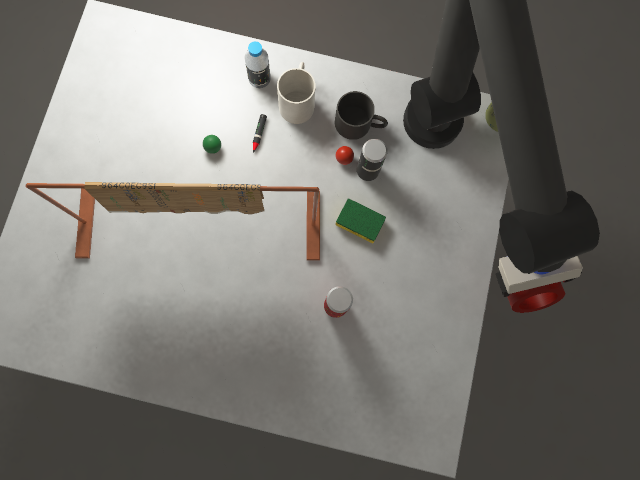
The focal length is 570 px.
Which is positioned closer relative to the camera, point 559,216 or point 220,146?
point 559,216

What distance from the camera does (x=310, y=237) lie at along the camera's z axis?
4.188 feet

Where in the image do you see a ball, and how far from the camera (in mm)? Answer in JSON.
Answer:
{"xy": [344, 155], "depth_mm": 1288}

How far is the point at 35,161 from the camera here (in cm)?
130.3

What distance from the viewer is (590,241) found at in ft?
2.95

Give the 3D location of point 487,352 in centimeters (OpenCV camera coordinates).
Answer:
(55.9, 37.5, 190.8)

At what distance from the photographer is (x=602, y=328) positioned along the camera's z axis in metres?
1.94

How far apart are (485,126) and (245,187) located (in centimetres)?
65.6

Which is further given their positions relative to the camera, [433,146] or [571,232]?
[433,146]

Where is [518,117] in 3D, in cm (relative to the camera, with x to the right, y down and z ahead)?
(30.5, -18.8, 87.8)

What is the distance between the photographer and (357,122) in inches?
52.98

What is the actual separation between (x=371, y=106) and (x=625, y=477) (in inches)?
58.26

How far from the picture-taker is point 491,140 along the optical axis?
53.24 inches

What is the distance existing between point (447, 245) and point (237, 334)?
509mm

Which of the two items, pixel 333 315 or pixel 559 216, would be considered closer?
pixel 559 216

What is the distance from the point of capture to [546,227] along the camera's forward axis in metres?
0.88

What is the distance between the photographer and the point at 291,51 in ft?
4.53

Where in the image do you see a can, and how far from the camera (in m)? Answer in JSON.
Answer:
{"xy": [338, 301], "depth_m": 1.127}

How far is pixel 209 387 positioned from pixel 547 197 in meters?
0.77
